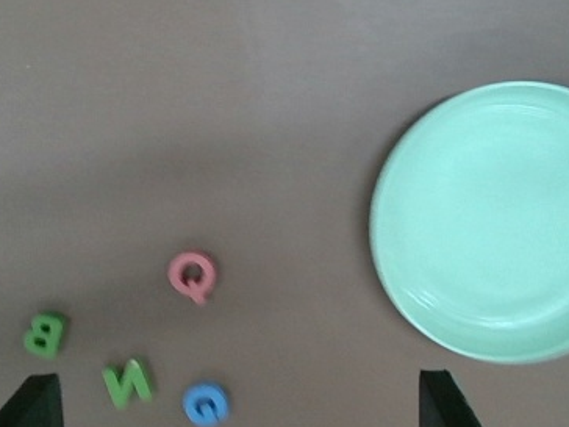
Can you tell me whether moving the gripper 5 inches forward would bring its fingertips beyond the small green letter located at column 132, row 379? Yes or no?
no
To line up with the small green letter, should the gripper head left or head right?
left
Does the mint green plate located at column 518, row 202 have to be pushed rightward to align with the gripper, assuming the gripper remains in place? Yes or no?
no
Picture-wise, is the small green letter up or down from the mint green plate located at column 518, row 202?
down
